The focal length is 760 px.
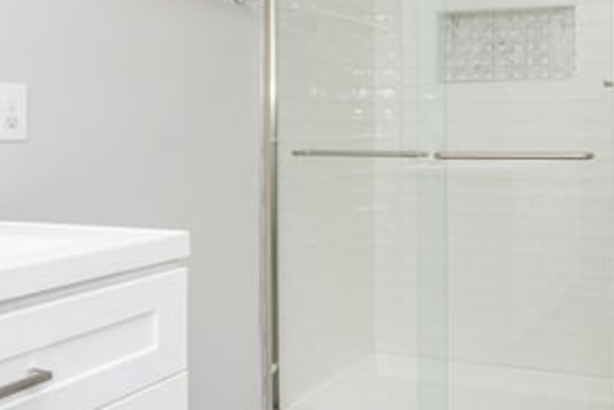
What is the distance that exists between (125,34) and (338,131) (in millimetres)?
898

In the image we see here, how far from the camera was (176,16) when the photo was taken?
2.20 meters

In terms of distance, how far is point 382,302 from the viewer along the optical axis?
2.89m

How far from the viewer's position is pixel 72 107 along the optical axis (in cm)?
191

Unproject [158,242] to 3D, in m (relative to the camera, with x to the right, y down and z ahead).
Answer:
(-0.23, 0.05, 1.27)

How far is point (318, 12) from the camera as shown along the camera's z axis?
2.65 meters

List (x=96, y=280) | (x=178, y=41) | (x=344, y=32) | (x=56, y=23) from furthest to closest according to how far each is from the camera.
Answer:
(x=344, y=32) > (x=178, y=41) > (x=56, y=23) > (x=96, y=280)

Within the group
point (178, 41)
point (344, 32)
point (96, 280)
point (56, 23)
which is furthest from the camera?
point (344, 32)

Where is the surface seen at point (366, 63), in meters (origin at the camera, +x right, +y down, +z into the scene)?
(0.21, -0.51, 2.66)

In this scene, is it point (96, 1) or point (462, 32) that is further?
point (462, 32)

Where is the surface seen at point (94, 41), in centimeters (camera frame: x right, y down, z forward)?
(-51, -41, 195)

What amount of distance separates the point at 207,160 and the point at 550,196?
110 cm

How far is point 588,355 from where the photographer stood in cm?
240

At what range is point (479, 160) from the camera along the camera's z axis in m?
2.48

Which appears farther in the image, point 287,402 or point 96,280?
point 287,402

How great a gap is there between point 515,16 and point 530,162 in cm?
49

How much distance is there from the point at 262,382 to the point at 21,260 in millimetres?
1671

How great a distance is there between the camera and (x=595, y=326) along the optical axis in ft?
7.74

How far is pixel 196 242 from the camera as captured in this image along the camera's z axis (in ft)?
7.71

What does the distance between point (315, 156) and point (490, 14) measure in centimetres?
79

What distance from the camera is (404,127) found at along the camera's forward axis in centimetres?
256

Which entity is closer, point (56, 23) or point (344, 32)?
point (56, 23)

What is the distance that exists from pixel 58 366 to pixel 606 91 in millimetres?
1723
